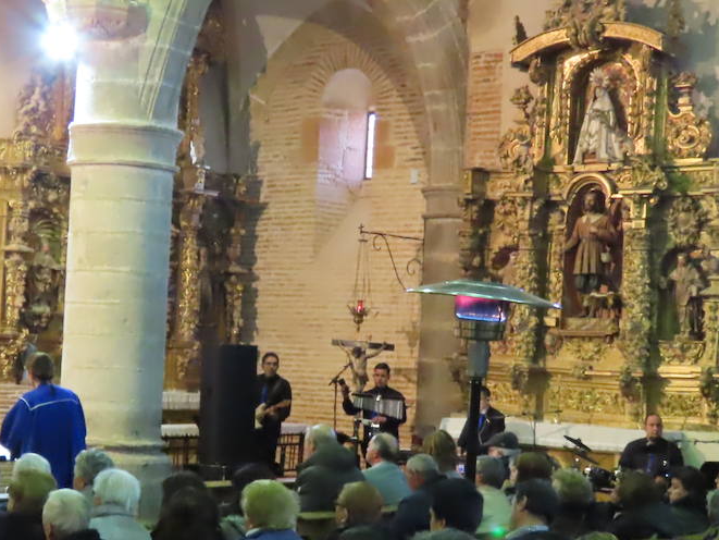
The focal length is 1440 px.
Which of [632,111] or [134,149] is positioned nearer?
[134,149]

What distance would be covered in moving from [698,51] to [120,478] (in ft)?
34.6

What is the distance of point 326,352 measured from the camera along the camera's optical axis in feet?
62.4

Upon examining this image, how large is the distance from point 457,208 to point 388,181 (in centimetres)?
246

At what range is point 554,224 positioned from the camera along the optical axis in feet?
51.3

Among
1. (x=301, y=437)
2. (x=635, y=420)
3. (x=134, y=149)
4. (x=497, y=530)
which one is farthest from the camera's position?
(x=301, y=437)

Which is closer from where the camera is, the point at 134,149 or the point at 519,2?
the point at 134,149

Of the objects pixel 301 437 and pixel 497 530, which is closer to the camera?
pixel 497 530

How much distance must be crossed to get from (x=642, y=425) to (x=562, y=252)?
6.76 feet

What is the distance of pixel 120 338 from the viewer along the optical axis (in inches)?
464

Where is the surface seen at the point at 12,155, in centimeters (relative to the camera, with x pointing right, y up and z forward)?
(-399, 132, 1635)

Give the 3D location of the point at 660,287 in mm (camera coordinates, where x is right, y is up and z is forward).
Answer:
(3078, -186, 14893)

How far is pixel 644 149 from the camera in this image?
1490 centimetres

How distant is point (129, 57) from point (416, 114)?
6.96 meters

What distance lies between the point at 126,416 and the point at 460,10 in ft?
24.1

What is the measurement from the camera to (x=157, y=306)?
12.1 m

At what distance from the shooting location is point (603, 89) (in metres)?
15.3

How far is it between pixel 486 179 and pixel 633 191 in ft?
6.58

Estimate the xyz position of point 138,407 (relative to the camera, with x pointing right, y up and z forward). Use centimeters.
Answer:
(-183, -114, 1182)

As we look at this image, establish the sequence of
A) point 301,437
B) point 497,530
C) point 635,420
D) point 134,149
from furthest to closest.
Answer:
point 301,437 → point 635,420 → point 134,149 → point 497,530

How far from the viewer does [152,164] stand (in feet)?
39.1

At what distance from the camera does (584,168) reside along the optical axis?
15265mm

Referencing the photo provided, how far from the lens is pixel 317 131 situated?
62.7ft
